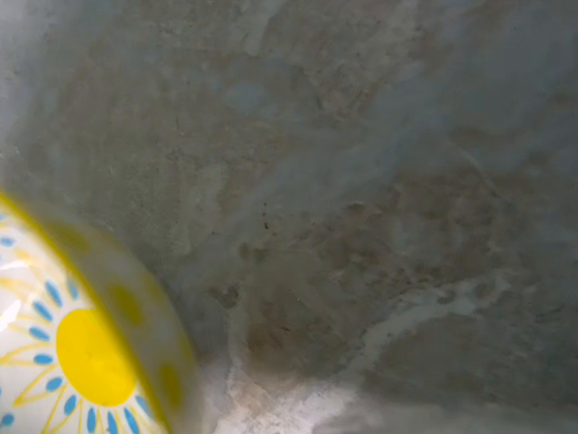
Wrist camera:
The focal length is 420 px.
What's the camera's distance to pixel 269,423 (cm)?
approximately 11.8 centimeters
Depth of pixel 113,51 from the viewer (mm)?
approximately 133 millimeters
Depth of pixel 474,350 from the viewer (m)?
approximately 0.111 meters
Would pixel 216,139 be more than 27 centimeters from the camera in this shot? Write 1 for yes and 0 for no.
0
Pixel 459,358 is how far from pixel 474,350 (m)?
approximately 0.004 meters
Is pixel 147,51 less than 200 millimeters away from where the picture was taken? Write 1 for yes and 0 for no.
1
